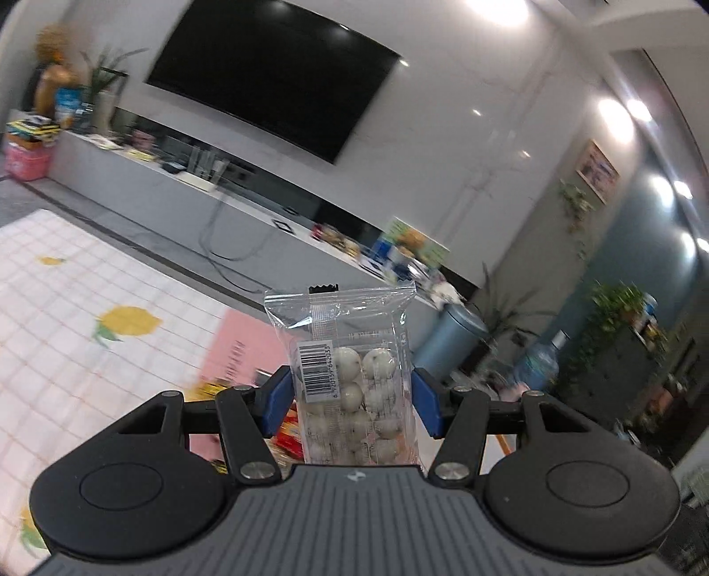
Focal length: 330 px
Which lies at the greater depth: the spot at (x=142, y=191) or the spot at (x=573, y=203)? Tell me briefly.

Probably the spot at (x=573, y=203).

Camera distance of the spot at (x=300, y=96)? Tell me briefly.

About 1.37 m from the camera.

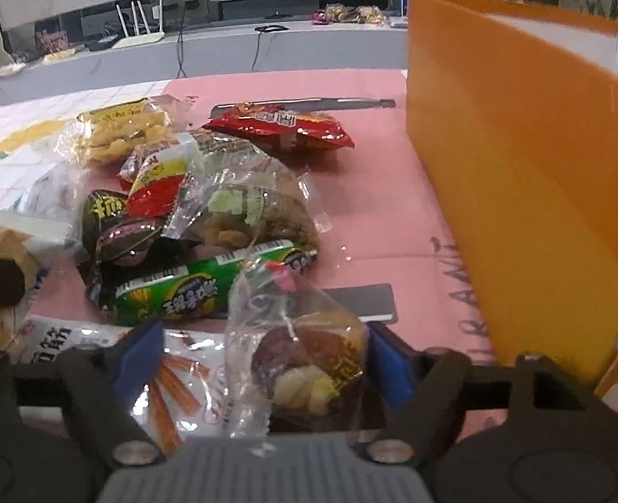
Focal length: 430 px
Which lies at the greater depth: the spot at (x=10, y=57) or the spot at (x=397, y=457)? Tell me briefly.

Probably the spot at (x=10, y=57).

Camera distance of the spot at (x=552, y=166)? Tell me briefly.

About 0.11 m from the camera.

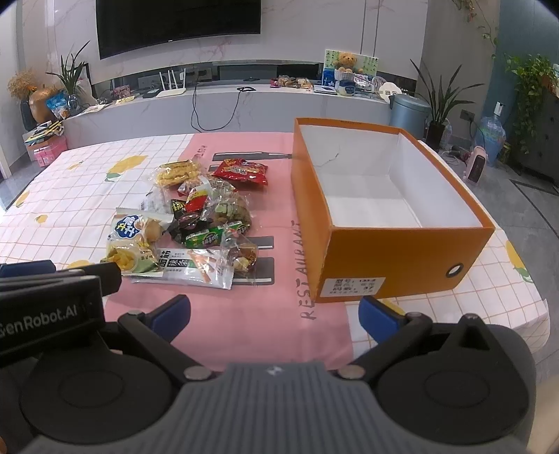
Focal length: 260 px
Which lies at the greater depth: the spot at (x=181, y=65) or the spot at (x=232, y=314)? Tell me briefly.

Probably the spot at (x=181, y=65).

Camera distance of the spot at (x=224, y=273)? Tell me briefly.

About 0.30 m from the camera.

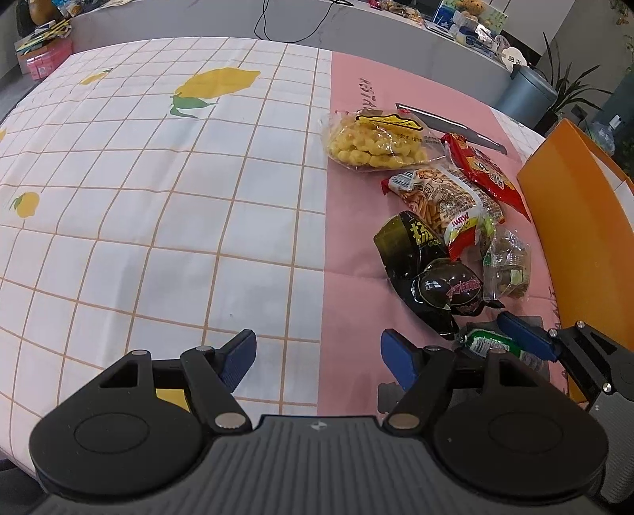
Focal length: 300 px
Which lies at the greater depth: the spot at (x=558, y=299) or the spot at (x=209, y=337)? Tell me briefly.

Probably the spot at (x=558, y=299).

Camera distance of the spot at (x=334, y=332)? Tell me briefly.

About 0.18 m from the camera.

